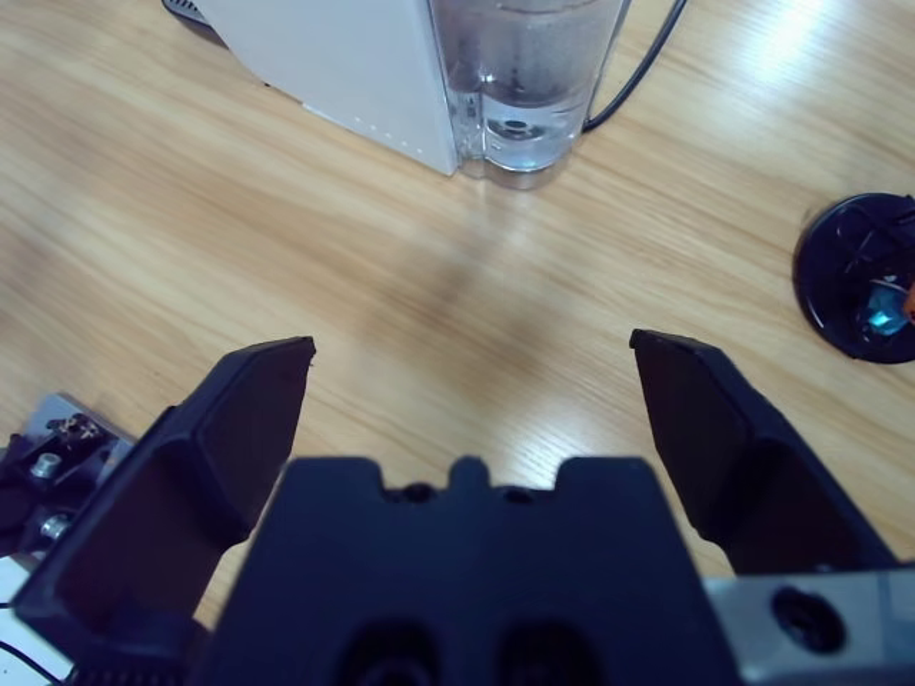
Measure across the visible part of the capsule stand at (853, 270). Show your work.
Physical size ~ 10.3 cm
Opposite edges: (853, 196), (853, 358)
Size in pixels = 358 - 196 = 162 px
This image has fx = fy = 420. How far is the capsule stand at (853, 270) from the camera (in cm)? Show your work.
Distance = focal length * physical size / size in pixels = 420 * 10.3 / 162 = 26.7 cm
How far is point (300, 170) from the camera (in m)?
0.306
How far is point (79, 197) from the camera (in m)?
0.319
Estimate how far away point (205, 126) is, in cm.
31.5
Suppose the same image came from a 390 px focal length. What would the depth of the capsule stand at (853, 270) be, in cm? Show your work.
Distance = focal length * physical size / size in pixels = 390 * 10.3 / 162 = 24.8 cm
